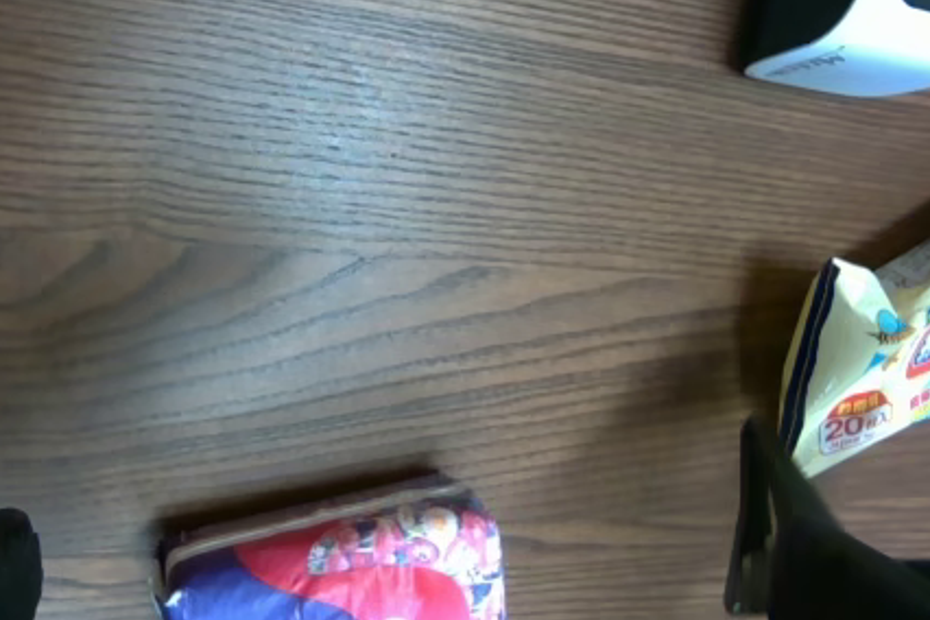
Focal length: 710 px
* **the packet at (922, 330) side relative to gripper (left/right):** Right
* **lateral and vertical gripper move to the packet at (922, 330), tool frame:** Right by 23 centimeters, down by 8 centimeters
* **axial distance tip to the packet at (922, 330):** 20 centimeters
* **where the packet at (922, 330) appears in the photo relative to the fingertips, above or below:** Above
